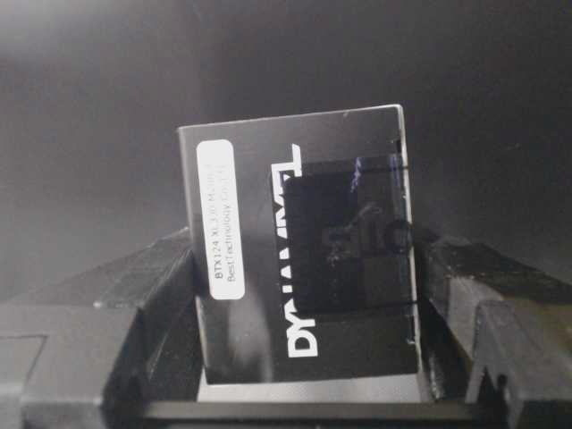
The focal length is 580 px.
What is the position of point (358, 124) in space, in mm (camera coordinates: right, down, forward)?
(16, -21, 122)

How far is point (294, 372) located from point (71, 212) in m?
0.136

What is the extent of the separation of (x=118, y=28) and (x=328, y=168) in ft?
0.436

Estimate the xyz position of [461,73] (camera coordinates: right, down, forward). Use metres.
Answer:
(0.063, -0.053, 0.205)

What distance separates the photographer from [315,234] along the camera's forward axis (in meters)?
0.125

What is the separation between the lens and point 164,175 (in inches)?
8.74

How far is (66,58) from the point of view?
0.221 meters

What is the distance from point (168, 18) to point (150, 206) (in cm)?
7.1

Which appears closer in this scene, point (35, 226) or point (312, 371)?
point (312, 371)

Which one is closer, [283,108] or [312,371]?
[312,371]

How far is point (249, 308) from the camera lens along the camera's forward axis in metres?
0.128

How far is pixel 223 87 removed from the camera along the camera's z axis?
0.214 metres

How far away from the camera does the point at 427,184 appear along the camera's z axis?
0.211m

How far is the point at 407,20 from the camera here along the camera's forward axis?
0.673ft

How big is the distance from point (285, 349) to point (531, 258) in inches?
4.75

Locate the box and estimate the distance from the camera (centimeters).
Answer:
(300, 250), 12.6 centimeters

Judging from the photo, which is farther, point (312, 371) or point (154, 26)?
point (154, 26)

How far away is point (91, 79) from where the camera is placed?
220 mm
